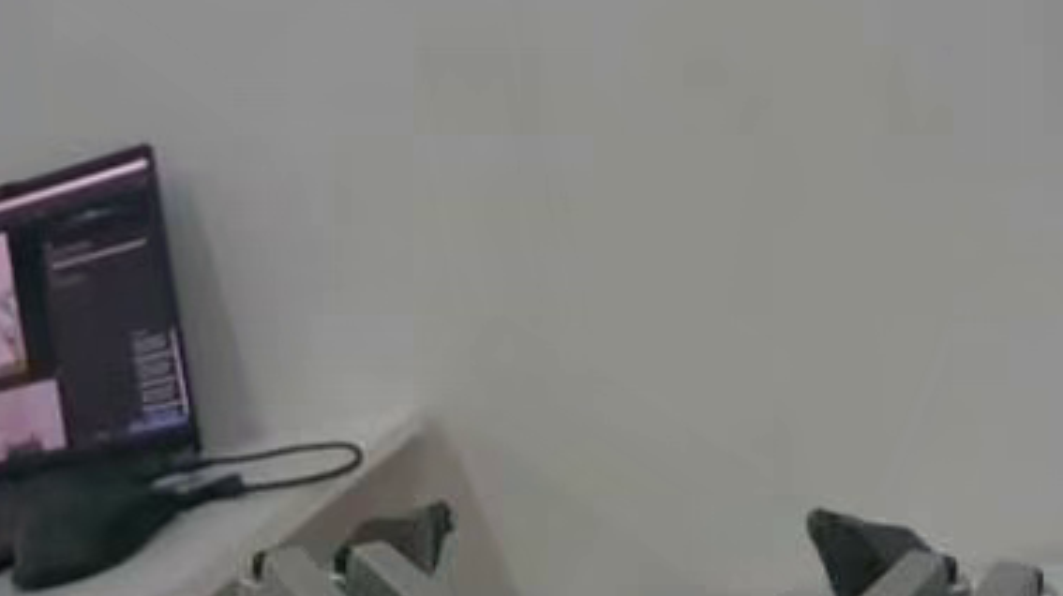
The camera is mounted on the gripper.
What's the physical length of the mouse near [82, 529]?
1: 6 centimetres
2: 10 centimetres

2

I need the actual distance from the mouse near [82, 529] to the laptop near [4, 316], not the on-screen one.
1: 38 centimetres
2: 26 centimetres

1

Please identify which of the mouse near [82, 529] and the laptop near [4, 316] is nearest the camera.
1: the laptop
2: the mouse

2

